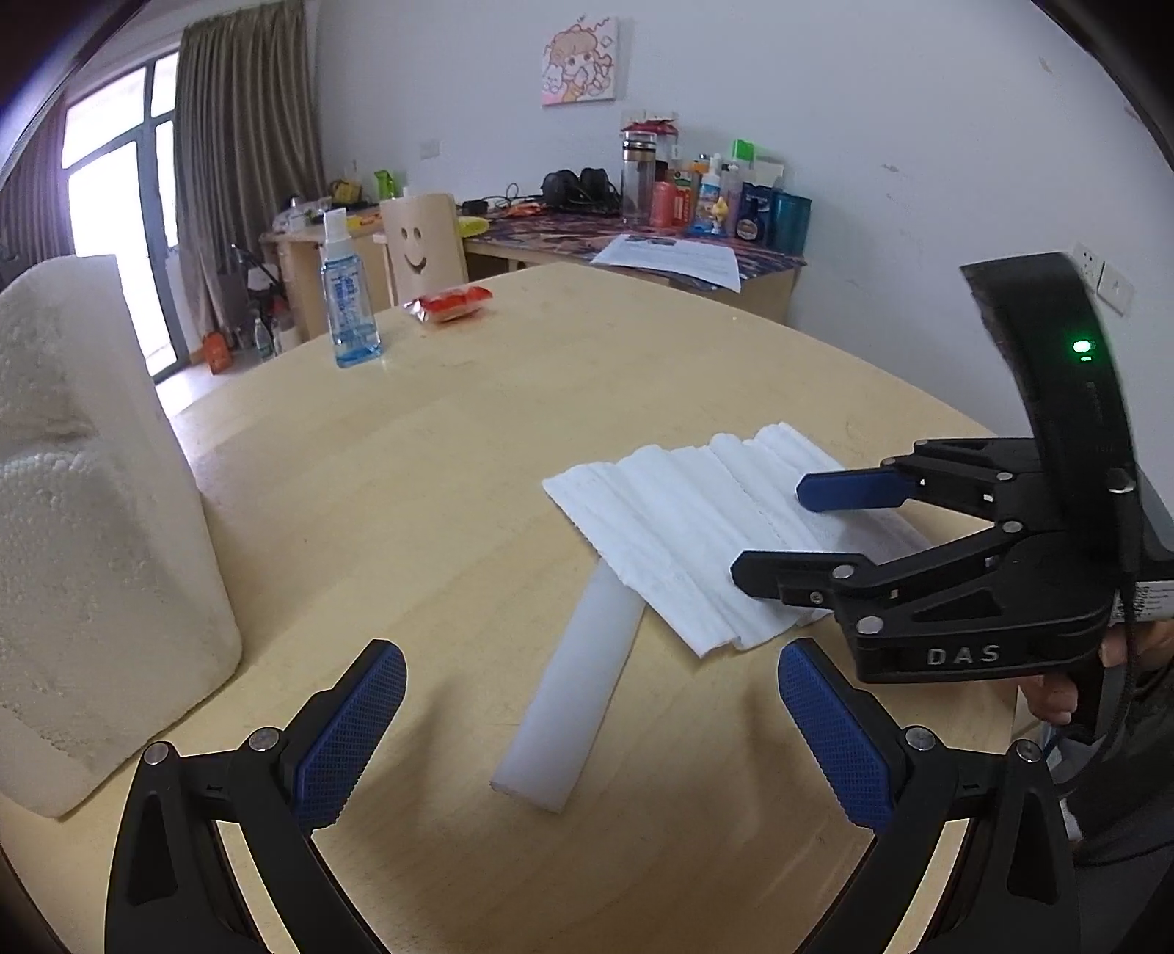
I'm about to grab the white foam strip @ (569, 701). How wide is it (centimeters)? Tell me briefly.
The white foam strip @ (569, 701) is approximately 2.3 centimeters in width.

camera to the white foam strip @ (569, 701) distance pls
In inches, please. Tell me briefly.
From where the picture was taken, the white foam strip @ (569, 701) is about 5.2 inches away.

